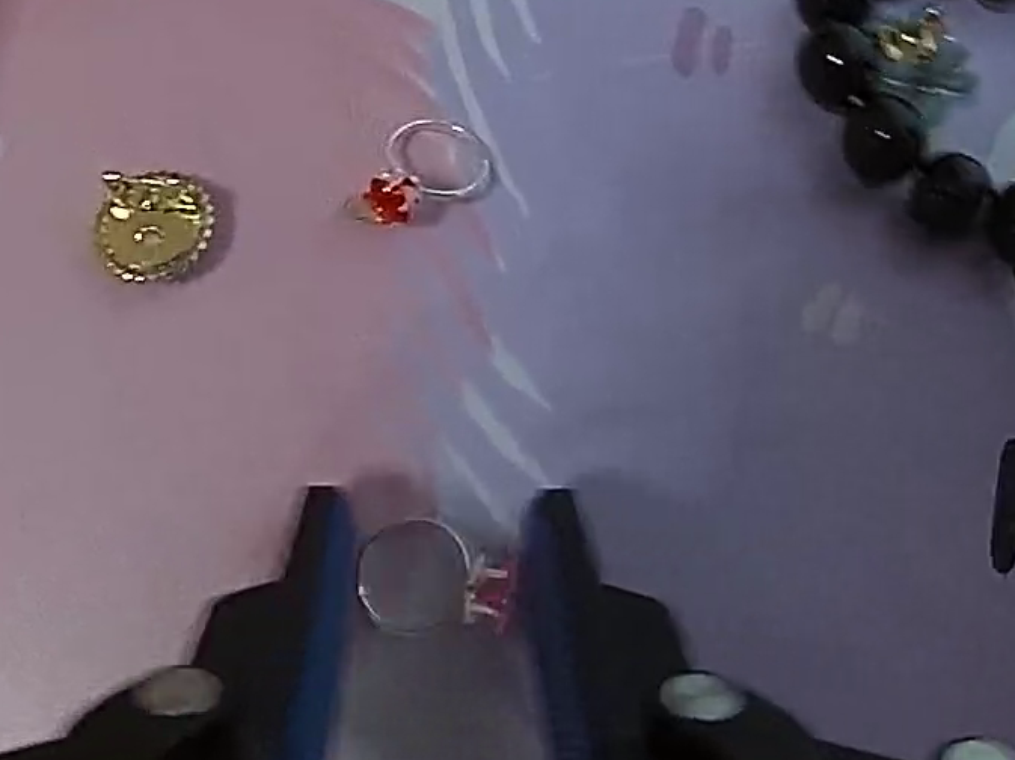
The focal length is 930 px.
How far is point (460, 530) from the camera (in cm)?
13.0
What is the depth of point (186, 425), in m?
0.135
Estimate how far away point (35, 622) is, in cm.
12.4
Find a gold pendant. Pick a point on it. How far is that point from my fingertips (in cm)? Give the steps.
Where the fingertips would meet: at (420, 530), depth ≈ 13.1 cm
Gold pendant: at (156, 222), depth ≈ 14.2 cm
Ahead = object depth − fingertip depth = 14.2 − 13.1 = 1.1 cm
Right of the fingertips ≈ -4.2 cm
Down from the fingertips ≈ -4.5 cm
Total distance = √(ahead² + right² + down²) = √(1.1² + (-4.2)² + (-4.5)²) = 6.3 cm
